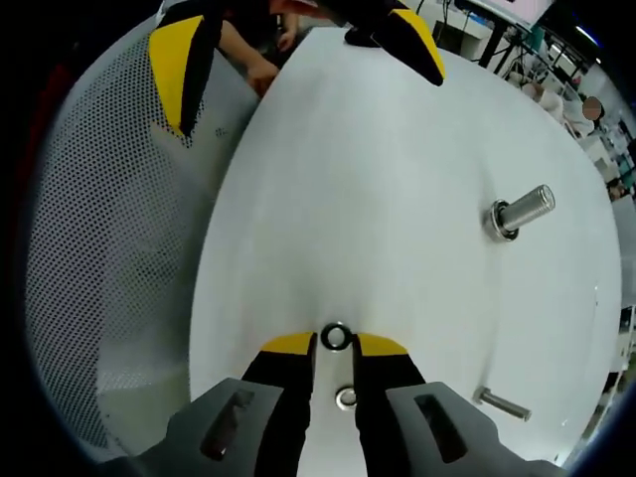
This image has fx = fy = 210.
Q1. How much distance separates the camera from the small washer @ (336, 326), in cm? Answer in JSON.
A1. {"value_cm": 12.5}

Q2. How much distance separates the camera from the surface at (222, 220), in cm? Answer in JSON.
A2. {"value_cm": 14.6}

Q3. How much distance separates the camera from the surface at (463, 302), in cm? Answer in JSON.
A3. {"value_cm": 12.6}

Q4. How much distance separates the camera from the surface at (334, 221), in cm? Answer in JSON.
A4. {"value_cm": 14.3}

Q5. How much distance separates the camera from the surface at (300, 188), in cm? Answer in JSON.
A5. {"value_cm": 15.0}

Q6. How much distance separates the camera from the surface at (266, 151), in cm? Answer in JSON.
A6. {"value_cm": 16.1}

